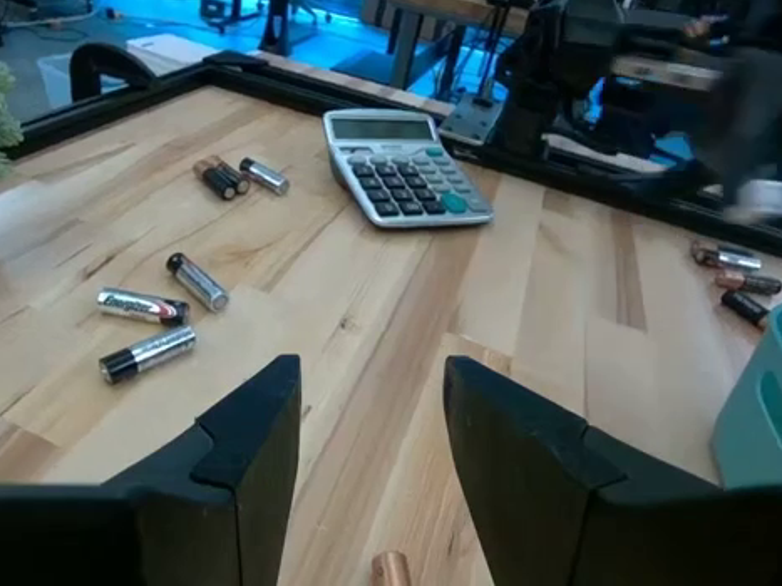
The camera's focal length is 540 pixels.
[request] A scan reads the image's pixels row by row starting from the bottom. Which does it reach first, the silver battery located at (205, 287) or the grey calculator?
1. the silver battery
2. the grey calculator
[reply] 1.
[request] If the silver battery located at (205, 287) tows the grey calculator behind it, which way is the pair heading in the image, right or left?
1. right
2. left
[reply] 2.
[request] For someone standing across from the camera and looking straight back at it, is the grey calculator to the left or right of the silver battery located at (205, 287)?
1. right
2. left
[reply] 2.
